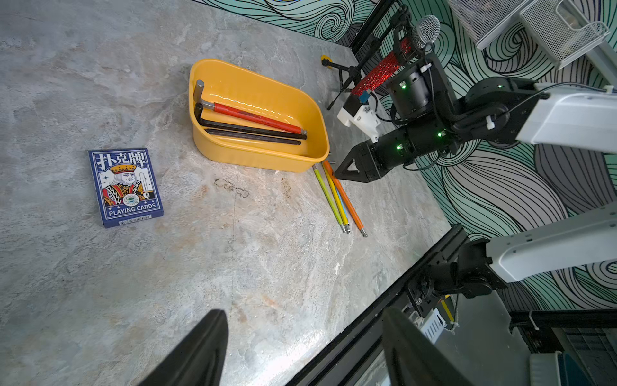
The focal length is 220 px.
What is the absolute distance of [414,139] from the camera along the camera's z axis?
0.352 meters

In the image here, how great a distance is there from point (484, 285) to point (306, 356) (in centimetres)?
34.3

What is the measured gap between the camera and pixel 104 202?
249mm

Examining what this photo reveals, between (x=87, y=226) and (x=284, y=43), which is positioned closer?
(x=87, y=226)

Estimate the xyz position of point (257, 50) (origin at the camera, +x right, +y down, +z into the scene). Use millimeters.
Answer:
(-115, -330, 526)

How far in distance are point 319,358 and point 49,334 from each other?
0.310m

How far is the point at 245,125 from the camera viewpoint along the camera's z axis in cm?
41.7

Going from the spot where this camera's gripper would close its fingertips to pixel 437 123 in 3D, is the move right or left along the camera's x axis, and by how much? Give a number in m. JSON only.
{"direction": "right", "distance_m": 0.201}

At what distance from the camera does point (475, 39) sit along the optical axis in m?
0.534

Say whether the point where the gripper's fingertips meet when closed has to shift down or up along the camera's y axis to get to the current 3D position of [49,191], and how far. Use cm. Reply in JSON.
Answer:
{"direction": "up", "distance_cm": 5.5}

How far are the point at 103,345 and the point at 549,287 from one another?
3.108ft

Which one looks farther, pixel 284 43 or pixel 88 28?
pixel 284 43

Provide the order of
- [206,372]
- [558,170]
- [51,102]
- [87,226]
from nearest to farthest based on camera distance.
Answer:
[206,372]
[87,226]
[51,102]
[558,170]

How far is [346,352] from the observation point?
346 millimetres

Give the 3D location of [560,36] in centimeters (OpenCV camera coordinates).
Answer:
(52.6, -30.5, 44.2)

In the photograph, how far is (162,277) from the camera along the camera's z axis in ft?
0.861

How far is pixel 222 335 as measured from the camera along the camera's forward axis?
0.090m

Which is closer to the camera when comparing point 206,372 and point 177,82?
point 206,372

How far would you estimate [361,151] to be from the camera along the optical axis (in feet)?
1.315

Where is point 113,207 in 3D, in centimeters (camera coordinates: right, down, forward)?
(-22.3, 1.3, 25.0)

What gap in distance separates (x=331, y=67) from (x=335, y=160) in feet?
1.112

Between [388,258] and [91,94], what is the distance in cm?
57.6

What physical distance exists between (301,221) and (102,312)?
276 mm

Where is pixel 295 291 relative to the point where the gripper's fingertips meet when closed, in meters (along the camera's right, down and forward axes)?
(-0.015, 0.091, 0.245)

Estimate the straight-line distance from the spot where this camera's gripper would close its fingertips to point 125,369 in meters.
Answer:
0.249

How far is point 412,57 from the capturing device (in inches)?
17.72

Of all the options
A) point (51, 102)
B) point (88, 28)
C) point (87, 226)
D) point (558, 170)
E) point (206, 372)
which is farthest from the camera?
point (558, 170)
